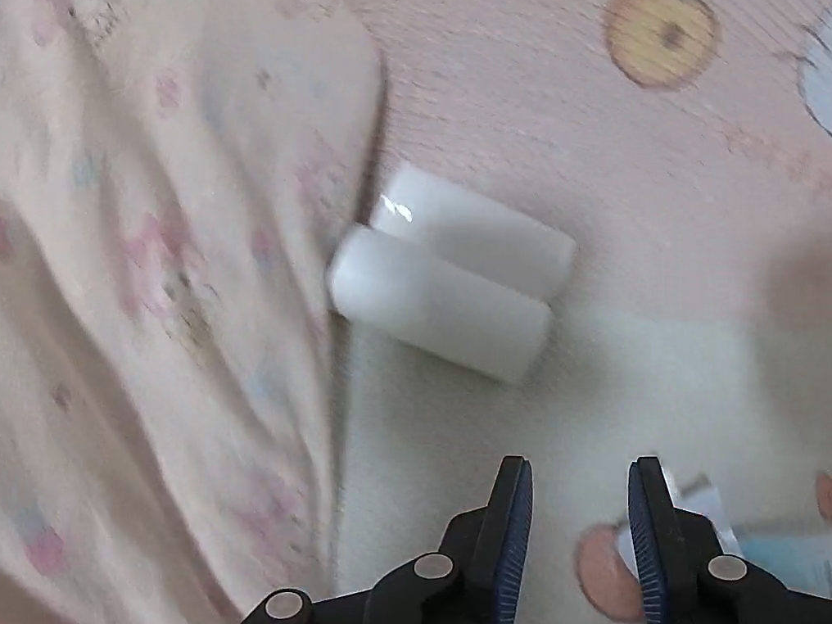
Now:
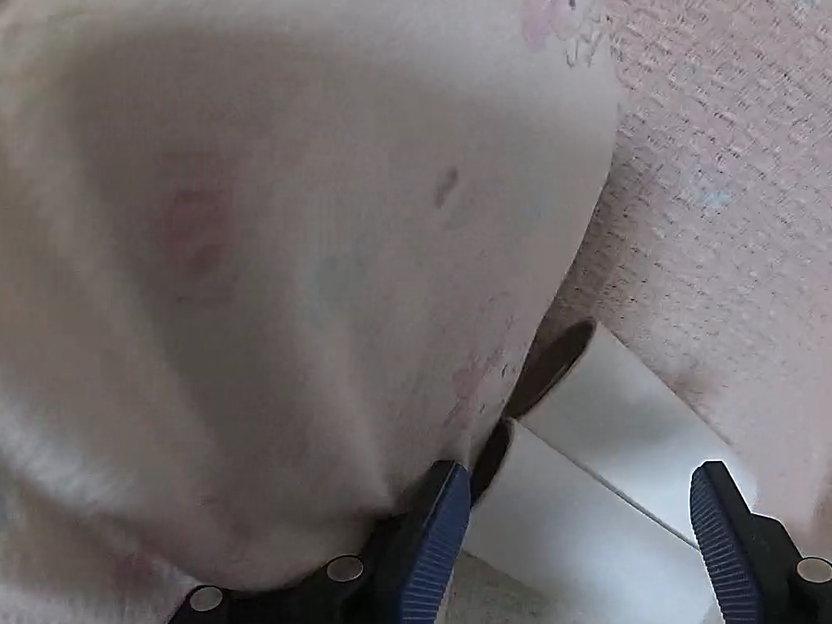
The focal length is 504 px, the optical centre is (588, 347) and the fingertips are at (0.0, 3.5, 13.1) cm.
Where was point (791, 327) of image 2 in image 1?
[563, 129]
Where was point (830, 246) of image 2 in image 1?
[553, 60]
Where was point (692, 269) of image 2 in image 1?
[467, 114]
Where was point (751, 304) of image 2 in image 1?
[520, 121]
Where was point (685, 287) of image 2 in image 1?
[467, 127]
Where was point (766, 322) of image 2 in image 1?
[540, 131]
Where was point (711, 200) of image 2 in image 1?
[456, 66]
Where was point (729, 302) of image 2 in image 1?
[503, 125]
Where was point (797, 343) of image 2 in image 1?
[577, 141]
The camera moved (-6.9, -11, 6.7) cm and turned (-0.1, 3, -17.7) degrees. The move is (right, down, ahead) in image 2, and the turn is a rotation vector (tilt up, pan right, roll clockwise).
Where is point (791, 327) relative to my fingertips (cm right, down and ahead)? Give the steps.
Same point in image 1: (563, 129)
Lens distortion: too large to triangulate
Depth by eye ≈ 18.6 cm
Right of the camera ≈ 7.9 cm
Down from the camera ≈ -0.8 cm
From the fingertips = (right, down, depth) - fingertips = (7.9, -0.8, 18.6) - (0.0, 3.5, 13.1) = (7.9, -4.3, 5.5) cm
Would closing now pinch that exact spot? no
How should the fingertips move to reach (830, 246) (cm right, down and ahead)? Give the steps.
Same point in image 1: (553, 60)
Lens distortion: too large to triangulate
Depth by eye ≈ 15.8 cm
Right of the camera ≈ 8.4 cm
Down from the camera ≈ -3.5 cm
From the fingertips = (right, down, depth) - fingertips = (8.4, -3.5, 15.8) - (0.0, 3.5, 13.1) = (8.4, -7.0, 2.7) cm
Would closing now pinch that exact spot? no
